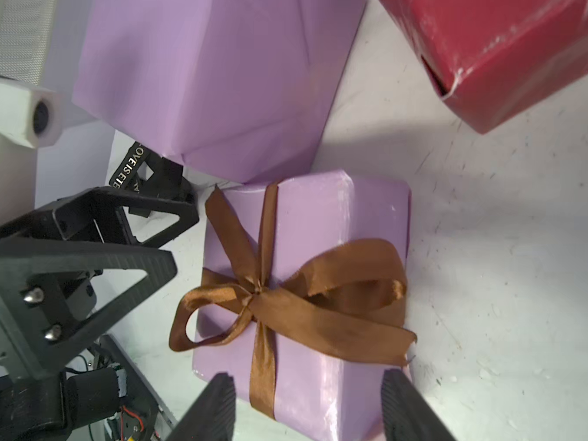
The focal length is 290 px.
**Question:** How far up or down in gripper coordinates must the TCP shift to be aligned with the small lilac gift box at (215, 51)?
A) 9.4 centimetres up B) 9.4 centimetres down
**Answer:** A) 9.4 centimetres up

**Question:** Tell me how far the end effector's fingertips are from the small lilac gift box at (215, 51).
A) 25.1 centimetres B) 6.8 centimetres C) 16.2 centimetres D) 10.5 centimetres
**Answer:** C) 16.2 centimetres

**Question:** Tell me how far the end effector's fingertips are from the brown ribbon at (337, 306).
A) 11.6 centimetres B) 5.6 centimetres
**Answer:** B) 5.6 centimetres

